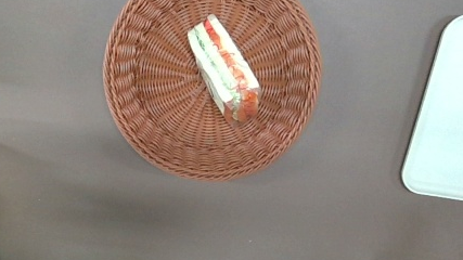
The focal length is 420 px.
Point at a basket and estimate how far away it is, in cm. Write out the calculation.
Location: (155, 126)
Opposite edges: (103, 70), (320, 70)
Apparent span = 320 - 103 = 217 px
True span ≈ 29.1 cm
Distance = focal length · true span / apparent span = 420 · 29.1 / 217 = 56.3 cm
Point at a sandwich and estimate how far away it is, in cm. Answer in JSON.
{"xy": [224, 67], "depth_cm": 51.3}
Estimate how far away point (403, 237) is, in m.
0.672
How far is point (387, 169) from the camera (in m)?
0.645
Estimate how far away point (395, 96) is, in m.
0.616
